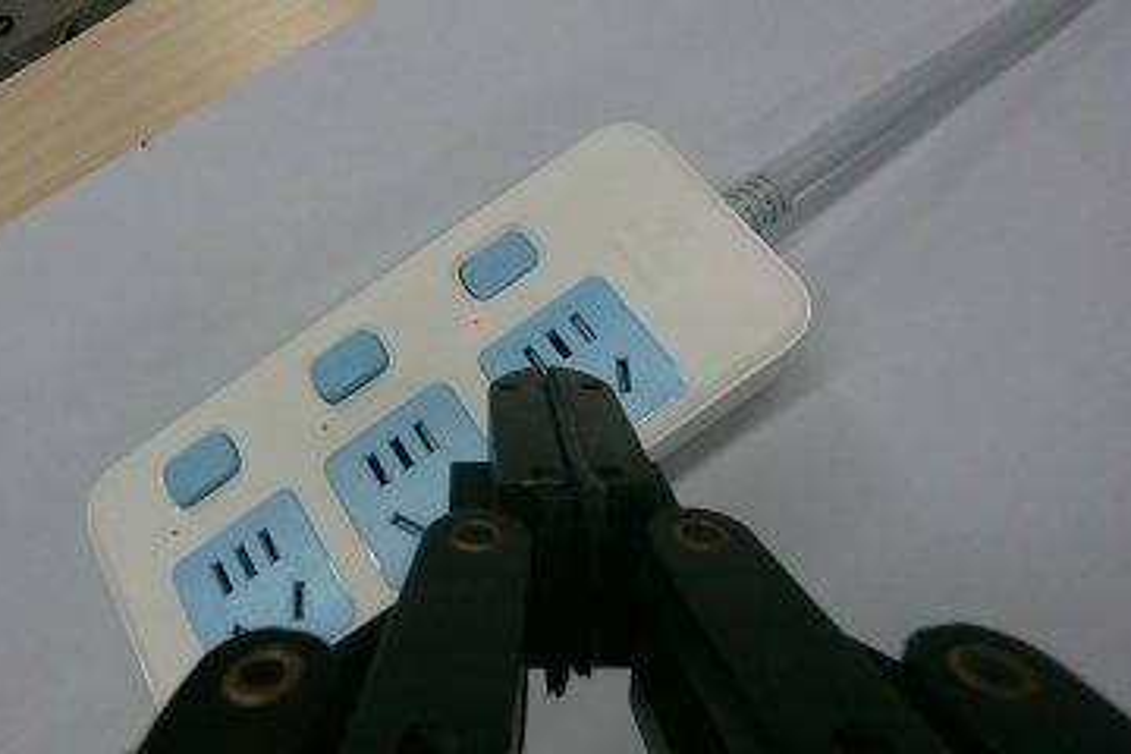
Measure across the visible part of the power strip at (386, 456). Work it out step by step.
Real span ≈ 16.6 cm
Opposite edges: (129, 628), (741, 220)
Span in pixels = √((741 − 129)² + (628 − 220)²) = 736 px
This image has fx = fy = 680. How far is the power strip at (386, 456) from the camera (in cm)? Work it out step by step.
Distance from the camera = focal length × real span / span in pixels = 680 × 16.6 / 736 = 15.3 cm
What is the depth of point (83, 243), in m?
0.229
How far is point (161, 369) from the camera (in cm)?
20.7
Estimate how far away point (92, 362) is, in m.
0.213
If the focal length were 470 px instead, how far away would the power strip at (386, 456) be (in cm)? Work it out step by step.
Distance from the camera = focal length × real span / span in pixels = 470 × 16.6 / 736 = 10.6 cm
